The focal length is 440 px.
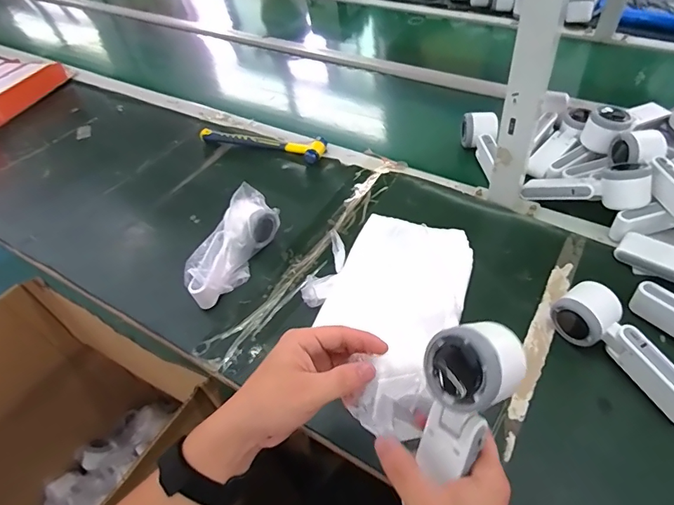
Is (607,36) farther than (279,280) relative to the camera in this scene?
Yes

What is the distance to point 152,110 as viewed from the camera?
0.968 metres

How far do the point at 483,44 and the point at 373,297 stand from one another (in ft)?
5.150

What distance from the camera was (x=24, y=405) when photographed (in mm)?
867

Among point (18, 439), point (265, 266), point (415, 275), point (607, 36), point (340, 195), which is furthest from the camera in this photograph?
point (607, 36)

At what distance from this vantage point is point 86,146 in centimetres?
88.0

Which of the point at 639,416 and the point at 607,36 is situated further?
the point at 607,36

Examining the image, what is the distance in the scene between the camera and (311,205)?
0.702 m

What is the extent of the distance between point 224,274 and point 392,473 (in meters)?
0.347

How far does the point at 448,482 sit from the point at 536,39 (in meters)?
0.443

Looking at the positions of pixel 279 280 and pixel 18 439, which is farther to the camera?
pixel 18 439

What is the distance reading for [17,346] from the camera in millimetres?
821

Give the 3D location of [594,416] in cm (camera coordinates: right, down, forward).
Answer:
(27.4, 17.4, 44.2)

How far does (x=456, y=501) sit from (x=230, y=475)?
177 mm

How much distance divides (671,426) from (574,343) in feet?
0.381

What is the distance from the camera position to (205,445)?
1.137 ft

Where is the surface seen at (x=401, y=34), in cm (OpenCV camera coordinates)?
(26.6, -89.2, 176.2)

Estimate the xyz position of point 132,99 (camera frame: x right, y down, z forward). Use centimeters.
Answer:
(-44.9, -34.0, 100.5)

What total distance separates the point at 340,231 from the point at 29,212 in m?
0.525

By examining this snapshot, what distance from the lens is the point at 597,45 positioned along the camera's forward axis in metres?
1.004

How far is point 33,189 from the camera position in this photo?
801 millimetres

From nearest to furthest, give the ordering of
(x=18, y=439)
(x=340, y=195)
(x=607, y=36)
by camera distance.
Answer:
1. (x=340, y=195)
2. (x=18, y=439)
3. (x=607, y=36)

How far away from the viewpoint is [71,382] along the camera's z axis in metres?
0.916
